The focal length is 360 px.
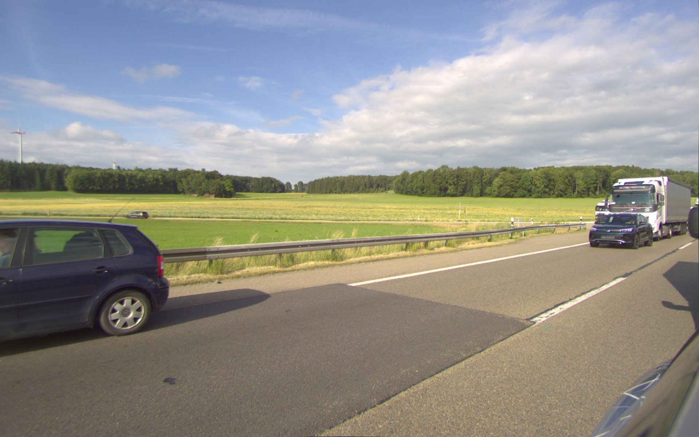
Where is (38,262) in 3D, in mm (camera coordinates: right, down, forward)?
(-3863, 582, 4562)

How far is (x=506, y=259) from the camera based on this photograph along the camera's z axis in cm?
1243

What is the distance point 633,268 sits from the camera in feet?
33.3

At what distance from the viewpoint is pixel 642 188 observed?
71.8 feet

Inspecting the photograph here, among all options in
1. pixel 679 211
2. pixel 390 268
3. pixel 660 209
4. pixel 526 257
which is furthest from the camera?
pixel 679 211

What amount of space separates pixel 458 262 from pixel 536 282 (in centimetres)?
350

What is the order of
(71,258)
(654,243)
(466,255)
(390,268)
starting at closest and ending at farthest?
(71,258) < (390,268) < (466,255) < (654,243)

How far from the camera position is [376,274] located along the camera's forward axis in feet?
30.4

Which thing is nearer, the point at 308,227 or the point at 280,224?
the point at 308,227

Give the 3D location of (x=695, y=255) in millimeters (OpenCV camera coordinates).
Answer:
(13047, 1478, 13430)

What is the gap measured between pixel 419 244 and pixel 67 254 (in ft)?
40.8

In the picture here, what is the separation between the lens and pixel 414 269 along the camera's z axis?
33.7 ft

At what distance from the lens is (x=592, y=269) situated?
994cm

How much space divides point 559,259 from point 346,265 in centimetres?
754

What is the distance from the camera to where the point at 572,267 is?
1064 centimetres

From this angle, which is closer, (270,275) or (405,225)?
(270,275)

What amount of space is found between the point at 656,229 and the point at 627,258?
11958mm

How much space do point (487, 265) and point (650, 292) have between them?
4.39 m

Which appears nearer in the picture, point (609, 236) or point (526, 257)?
point (526, 257)

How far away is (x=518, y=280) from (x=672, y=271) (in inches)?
190

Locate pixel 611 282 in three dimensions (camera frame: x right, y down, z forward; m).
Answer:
(5.95, 1.47, 8.06)

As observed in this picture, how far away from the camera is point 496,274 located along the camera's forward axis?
913 centimetres

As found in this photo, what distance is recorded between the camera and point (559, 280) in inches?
329
